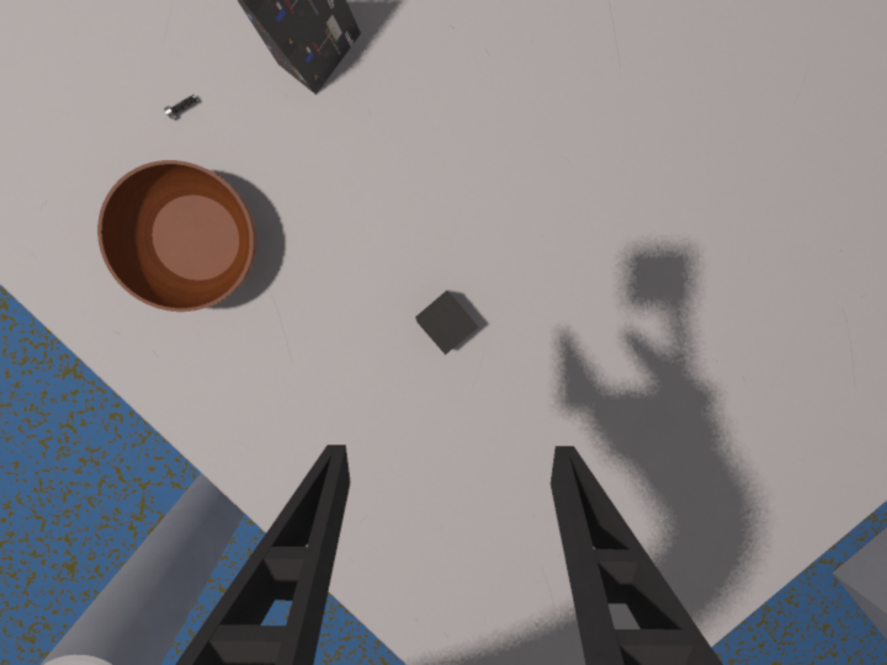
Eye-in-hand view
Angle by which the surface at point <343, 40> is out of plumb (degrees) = 12
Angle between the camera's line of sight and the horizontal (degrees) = 80
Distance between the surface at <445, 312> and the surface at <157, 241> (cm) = 23.1
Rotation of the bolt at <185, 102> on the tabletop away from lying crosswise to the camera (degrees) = 30
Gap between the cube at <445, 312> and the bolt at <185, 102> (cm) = 23.2
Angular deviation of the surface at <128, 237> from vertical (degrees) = 32
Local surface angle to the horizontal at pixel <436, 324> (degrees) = 0
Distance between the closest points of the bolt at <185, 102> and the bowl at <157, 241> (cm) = 4.1
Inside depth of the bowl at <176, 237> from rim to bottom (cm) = 4.0
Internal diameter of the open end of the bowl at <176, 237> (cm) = 10.1
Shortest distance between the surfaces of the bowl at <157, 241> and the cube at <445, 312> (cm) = 12.9
